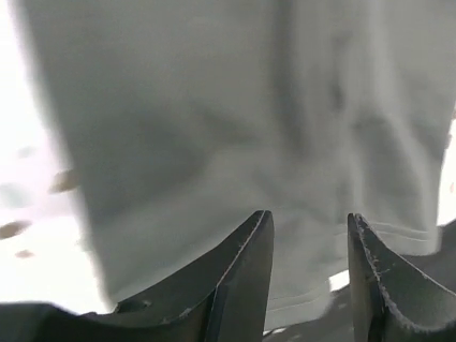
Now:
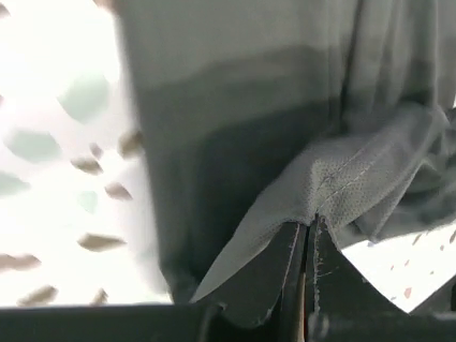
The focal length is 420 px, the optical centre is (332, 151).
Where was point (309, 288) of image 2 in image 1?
on the gripper
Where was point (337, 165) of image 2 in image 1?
moved
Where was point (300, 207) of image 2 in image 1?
moved
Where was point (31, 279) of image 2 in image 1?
out of view
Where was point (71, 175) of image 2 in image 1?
out of view
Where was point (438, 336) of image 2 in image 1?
on the gripper
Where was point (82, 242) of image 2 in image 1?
out of view
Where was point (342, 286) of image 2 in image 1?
on the gripper
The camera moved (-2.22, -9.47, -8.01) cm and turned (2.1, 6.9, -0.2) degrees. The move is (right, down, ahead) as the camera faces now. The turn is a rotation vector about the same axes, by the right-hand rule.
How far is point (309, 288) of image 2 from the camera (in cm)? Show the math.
In image 1: it moves with the camera, so can't triangulate
Estimated depth ~ 8.2 cm
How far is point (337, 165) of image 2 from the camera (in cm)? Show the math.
In image 1: it moved, so can't triangulate
Estimated depth ~ 15.9 cm
